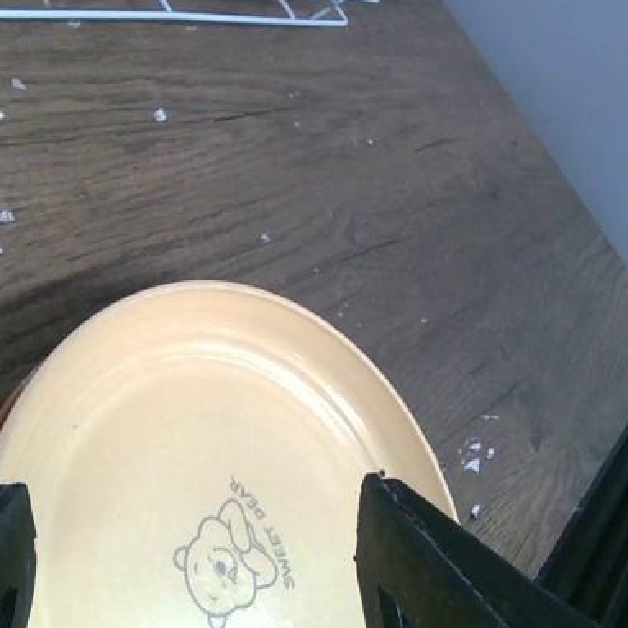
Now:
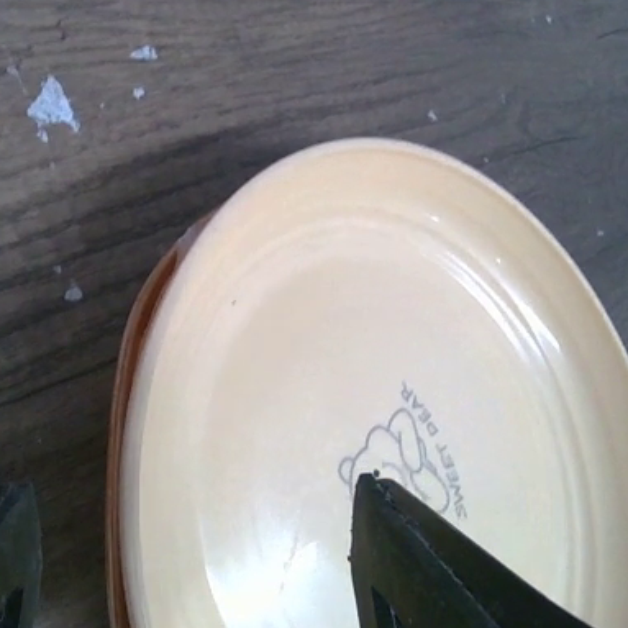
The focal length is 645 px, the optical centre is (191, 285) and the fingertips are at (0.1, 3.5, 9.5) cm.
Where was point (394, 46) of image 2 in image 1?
[229, 182]
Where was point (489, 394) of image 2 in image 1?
[311, 477]
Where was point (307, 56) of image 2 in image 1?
[149, 201]
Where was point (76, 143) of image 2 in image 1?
out of view
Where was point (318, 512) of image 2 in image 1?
[158, 597]
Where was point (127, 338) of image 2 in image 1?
out of view
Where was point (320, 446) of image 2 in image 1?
[156, 540]
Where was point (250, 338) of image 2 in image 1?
[89, 455]
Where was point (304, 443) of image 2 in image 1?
[141, 539]
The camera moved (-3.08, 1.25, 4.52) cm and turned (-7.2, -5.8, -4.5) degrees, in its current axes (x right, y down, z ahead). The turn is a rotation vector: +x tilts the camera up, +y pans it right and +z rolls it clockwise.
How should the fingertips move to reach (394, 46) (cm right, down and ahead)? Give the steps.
Same point in image 1: (229, 182)
Lens distortion: small
Without the rotation = (229, 182) rotated by (7.2, 5.8, 4.5) degrees = (309, 101)
Shift in x = 309 - 394 = -85 px
Pixels from centre = 309 - 191 = 118 px
Depth = (focal length * move right - pixels from centre * move ahead) / shift = (645 * (-3.08) - 118 * 4.52) / (-85) = (-1986.6 - 533.36) / (-85) = -2519.96 / (-85) = 29.6 cm
Right of the camera: about 9.4 cm
Down from the camera: about -11.1 cm
From the fingertips = (right, down, depth) - fingertips = (9.4, -11.1, 29.6) - (0.1, 3.5, 9.5) = (9.3, -14.6, 20.1) cm
Between the fingers? no
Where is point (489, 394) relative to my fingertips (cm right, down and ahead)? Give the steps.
Same point in image 1: (311, 477)
Lens distortion: small
Without the rotation = (311, 477) rotated by (7.2, 5.8, 4.5) degrees = (363, 406)
Shift in x = 363 - 489 = -126 px
Pixels from centre = 363 - 191 = 172 px
Depth = (focal length * move right - pixels from centre * move ahead) / shift = (645 * (-3.08) - 172 * 4.52) / (-126) = (-1986.6 - 777.44) / (-126) = -2764.04 / (-126) = 21.9 cm
Right of the camera = (x - centre x) * depth / focal length = (489 - 191) * 21.9 / 645 = 10.1 cm
Down from the camera = (y - centre y) * depth / focal length = (394 - 285) * 21.9 / 645 = 3.7 cm
From the fingertips = (right, down, depth) - fingertips = (10.1, 3.7, 21.9) - (0.1, 3.5, 9.5) = (10.0, 0.2, 12.4) cm
Between the fingers? no
